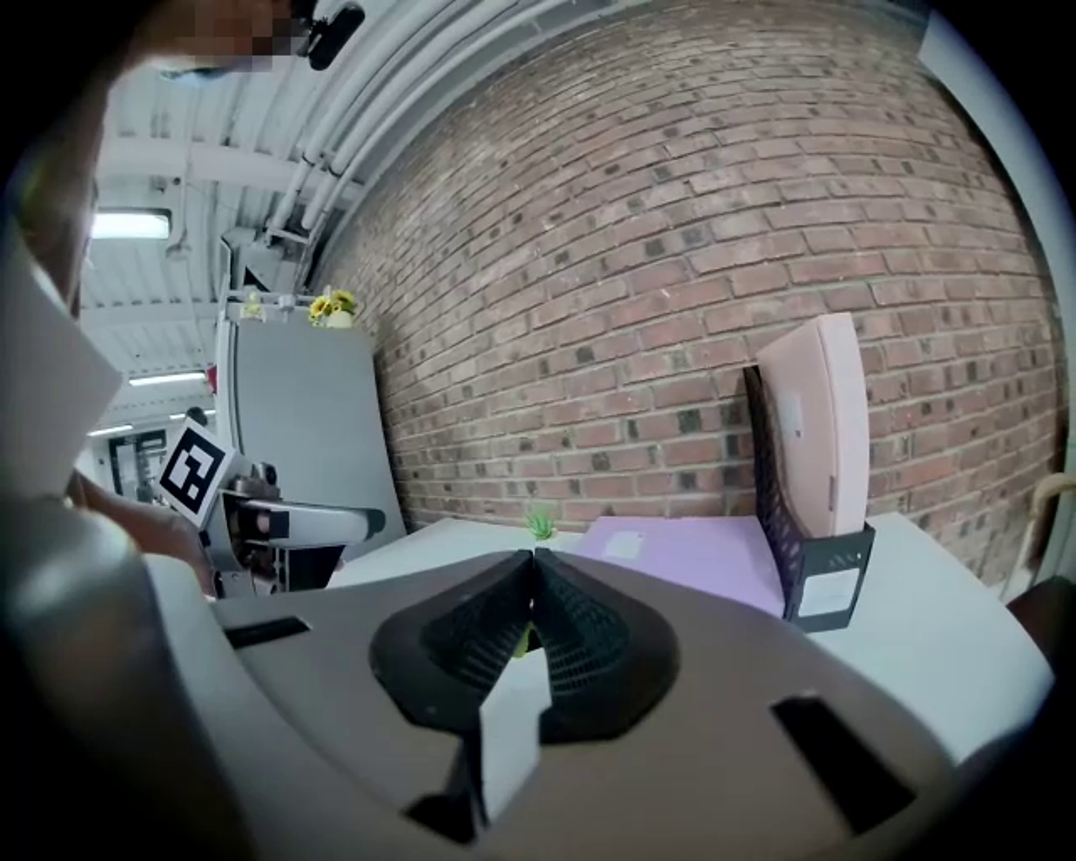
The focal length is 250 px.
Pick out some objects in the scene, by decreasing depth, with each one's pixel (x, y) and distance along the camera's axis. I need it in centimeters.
yellow sunflower: [347, 301], 80.1 cm
small green plant: [540, 523], 49.8 cm
purple folder: [728, 557], 29.6 cm

